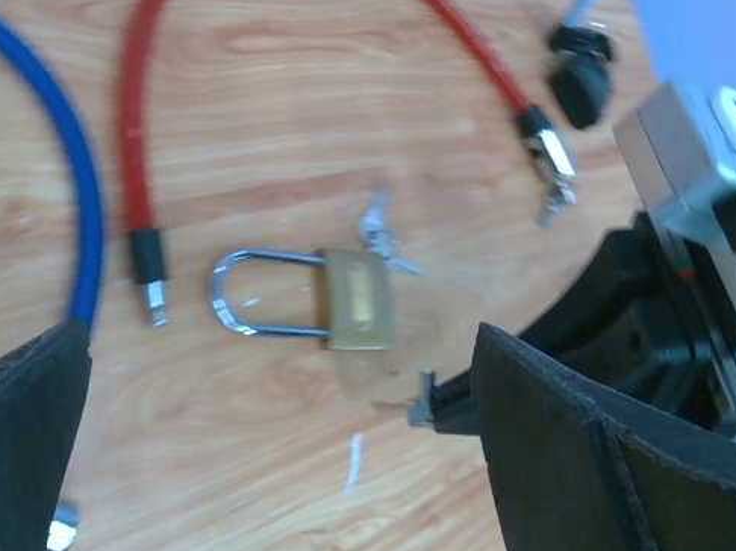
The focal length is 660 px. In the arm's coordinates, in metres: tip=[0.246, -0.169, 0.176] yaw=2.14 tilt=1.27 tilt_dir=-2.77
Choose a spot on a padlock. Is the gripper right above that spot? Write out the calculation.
Padlock: pixel (356, 298)
Going straight down, the gripper lands at: (66, 400)
Gap right in the picture ≈ 0.148 m
Gap up in the picture ≈ 0.064 m
Picture right, in the arm's axes = (cos(yaw), sin(yaw)) = (cos(2.14), sin(2.14)) = (-0.539, 0.842)
Picture up, in the arm's axes = (-sin(yaw), cos(yaw)) = (-0.842, -0.539)
Move = gap right × picture right + gap up × picture up = 0.148 × (-0.539, 0.842) + 0.064 × (-0.842, -0.539) = (-0.134, 0.090) m
Target = tip + move = (0.246, -0.169) + (-0.134, 0.090) = (0.112, -0.079) m
Distance to move = √((-0.134)² + 0.090²) = 0.161 m
Lined up (within 0.02 m)? 0.161 ≥ 0.02, so no
